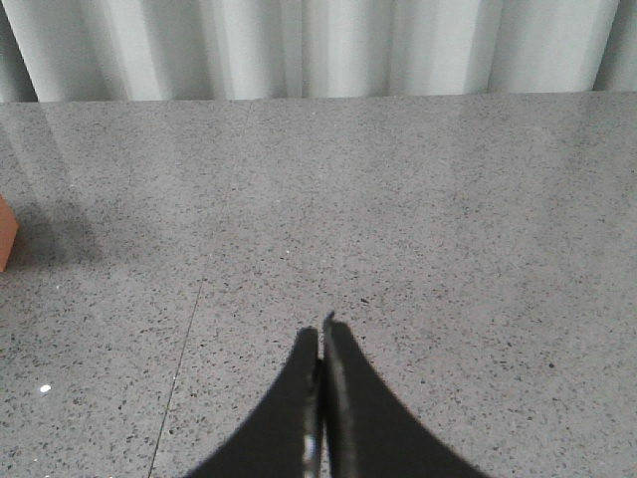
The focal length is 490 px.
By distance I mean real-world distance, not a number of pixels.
Straight-line distance, the spot at pixel (530,422) to the spot at pixel (531,455): 2.0 cm.
The spot at pixel (118,17) and the spot at pixel (50,385) are 44.7 cm apart.
The range from the camera to the spot at pixel (550,206) is 44.6 cm.
Measured from the camera, the spot at pixel (118,17) is 58.3 cm away.
From where the picture was taken, the spot at pixel (556,274) is about 37.7 cm away.
Judging by eye, the spot at pixel (530,422) is 28.3 cm from the camera.
